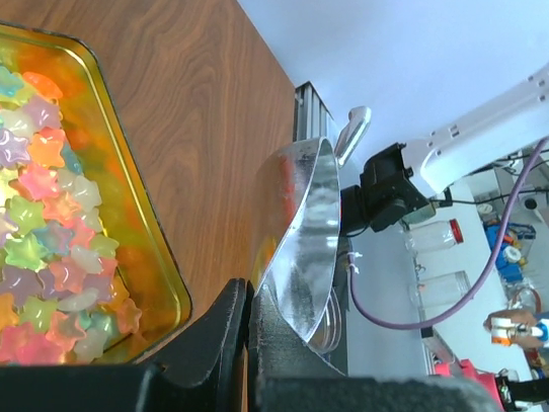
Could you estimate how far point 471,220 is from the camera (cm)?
Close to 229.8 cm.

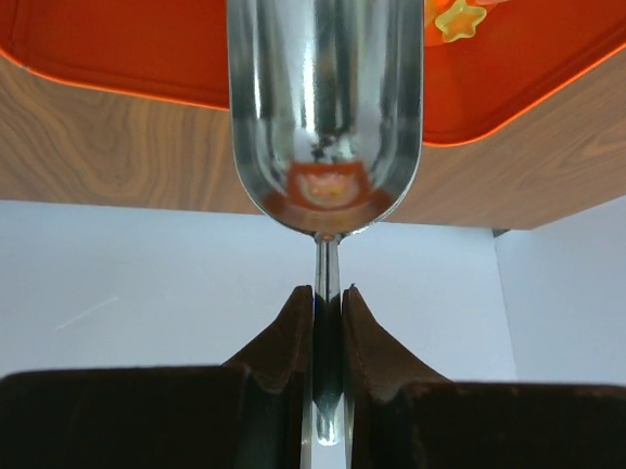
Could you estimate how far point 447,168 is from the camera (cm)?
Close to 36.4 cm.

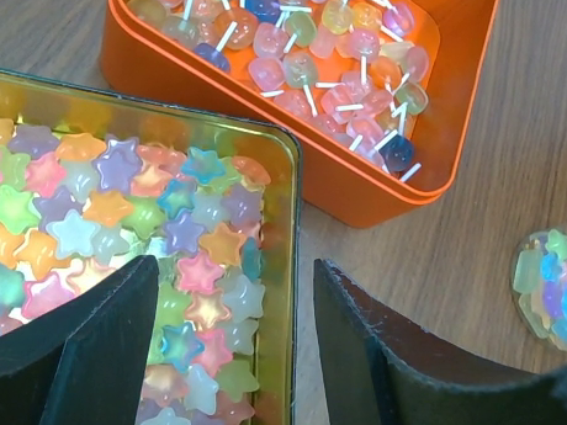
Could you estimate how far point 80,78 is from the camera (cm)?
Close to 23.5 cm.

